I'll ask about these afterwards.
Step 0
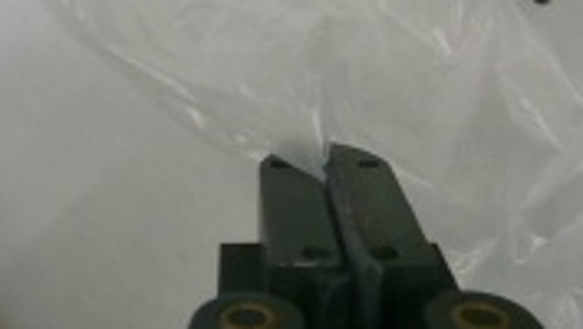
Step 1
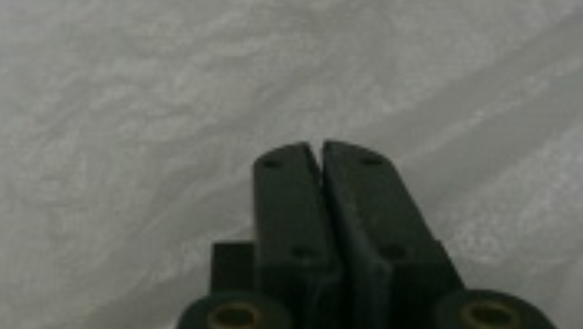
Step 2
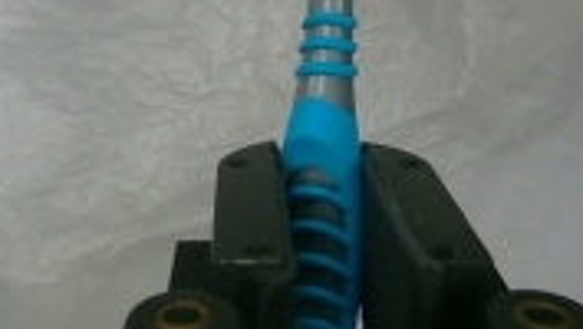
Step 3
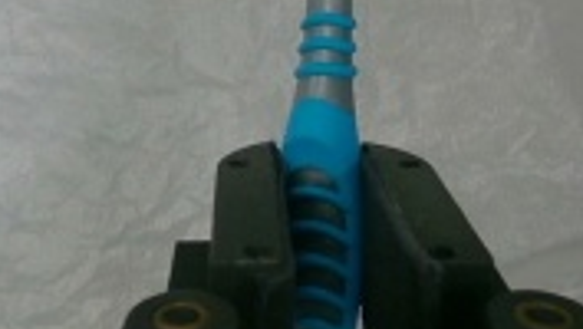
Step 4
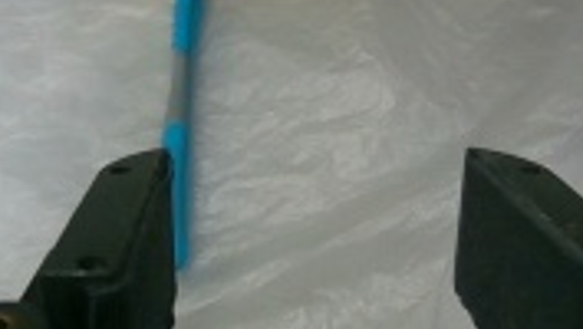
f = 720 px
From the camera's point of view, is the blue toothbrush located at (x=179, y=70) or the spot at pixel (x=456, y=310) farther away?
The blue toothbrush located at (x=179, y=70)
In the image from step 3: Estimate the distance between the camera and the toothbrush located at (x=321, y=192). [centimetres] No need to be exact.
About 10 centimeters
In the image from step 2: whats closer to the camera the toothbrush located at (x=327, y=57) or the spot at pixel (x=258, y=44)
The toothbrush located at (x=327, y=57)
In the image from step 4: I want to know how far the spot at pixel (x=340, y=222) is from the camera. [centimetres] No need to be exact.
About 21 centimeters
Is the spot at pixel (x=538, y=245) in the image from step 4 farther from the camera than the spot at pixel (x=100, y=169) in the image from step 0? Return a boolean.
False
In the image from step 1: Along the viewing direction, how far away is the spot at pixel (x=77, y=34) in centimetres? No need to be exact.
About 13 centimeters
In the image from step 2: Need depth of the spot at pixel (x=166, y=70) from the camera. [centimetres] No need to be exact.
About 22 centimeters
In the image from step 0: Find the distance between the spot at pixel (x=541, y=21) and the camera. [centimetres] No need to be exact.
About 18 centimeters
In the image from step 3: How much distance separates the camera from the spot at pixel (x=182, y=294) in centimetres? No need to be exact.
About 8 centimeters
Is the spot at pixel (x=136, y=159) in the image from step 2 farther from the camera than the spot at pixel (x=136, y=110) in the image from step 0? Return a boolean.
True
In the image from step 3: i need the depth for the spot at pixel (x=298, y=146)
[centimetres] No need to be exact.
About 10 centimeters
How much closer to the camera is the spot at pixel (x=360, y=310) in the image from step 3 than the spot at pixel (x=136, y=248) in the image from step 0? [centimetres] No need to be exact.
7 centimeters
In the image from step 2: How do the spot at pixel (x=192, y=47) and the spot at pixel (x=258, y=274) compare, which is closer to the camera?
The spot at pixel (x=258, y=274)
